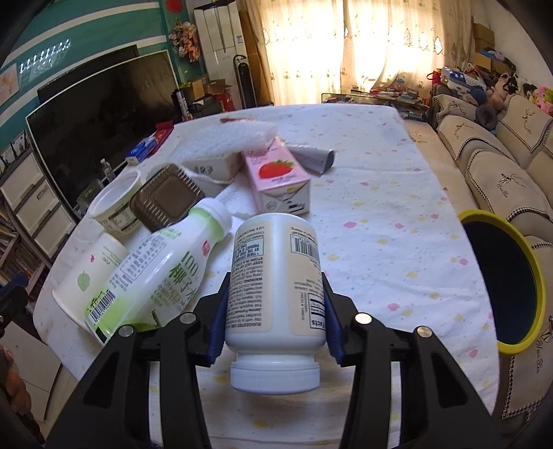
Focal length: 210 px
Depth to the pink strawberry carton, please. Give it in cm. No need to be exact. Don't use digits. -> Nineteen centimetres
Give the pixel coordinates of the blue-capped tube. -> No blue-capped tube in this image
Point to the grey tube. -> column 311, row 155
